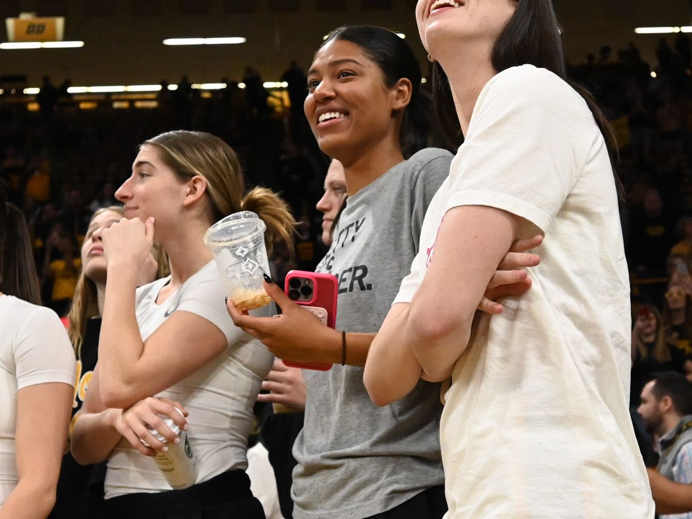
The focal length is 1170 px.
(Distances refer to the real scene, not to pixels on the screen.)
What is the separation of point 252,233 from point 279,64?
16.1 meters

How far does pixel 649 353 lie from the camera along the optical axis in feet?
30.5

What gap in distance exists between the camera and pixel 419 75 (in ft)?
8.95

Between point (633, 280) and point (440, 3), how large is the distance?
8881 millimetres

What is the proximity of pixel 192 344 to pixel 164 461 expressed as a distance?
10.5 inches

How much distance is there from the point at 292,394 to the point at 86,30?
53.2ft

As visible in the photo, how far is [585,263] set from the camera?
5.78 feet

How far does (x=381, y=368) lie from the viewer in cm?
184

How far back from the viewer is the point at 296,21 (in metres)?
17.9

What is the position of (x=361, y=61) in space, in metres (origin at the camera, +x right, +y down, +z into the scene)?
(0.03, -0.44, 2.60)

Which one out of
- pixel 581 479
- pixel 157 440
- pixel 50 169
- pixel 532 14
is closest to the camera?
pixel 581 479

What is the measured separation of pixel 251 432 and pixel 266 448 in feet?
4.51

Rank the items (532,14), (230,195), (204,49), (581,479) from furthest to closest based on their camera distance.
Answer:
1. (204,49)
2. (230,195)
3. (532,14)
4. (581,479)

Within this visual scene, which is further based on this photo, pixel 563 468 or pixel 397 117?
pixel 397 117

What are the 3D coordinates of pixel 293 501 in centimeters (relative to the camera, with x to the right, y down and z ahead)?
(-11, 50, 239)

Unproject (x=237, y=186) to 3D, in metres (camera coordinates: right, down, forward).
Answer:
(-0.28, -0.19, 2.98)

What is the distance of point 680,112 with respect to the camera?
15.3m

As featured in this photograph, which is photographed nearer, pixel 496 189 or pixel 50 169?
pixel 496 189

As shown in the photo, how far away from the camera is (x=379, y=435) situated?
7.28 ft

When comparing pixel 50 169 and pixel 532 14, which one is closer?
pixel 532 14

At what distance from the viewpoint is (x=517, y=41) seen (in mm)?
1951

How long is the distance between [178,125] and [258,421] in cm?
1319

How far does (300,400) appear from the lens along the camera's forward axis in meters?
2.67
